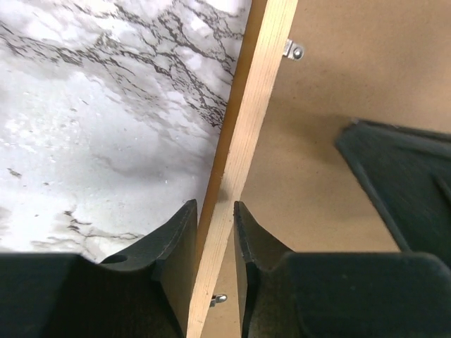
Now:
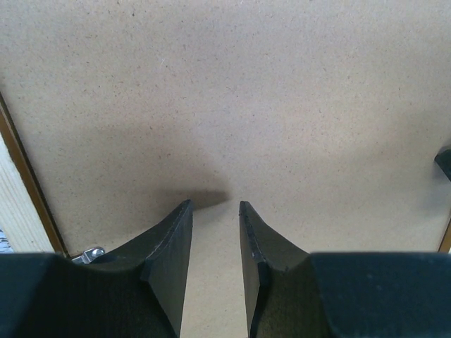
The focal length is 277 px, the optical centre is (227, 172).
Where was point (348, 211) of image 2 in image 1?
hidden
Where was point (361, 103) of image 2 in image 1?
hidden
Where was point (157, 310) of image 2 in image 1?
on the gripper
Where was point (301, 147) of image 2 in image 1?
hidden
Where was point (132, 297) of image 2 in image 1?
on the gripper
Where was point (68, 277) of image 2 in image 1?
on the gripper
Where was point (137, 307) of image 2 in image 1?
on the gripper
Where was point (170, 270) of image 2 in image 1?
on the gripper
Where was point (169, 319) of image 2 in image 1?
on the gripper
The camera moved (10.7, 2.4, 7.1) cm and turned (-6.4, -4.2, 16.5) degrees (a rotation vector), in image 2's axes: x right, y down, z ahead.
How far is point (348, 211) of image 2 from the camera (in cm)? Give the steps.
Match in image 1: hidden, so can't triangulate
Estimated depth: about 19.9 cm
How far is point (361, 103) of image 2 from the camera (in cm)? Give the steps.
Match in image 1: hidden, so can't triangulate
Estimated depth: about 16.3 cm
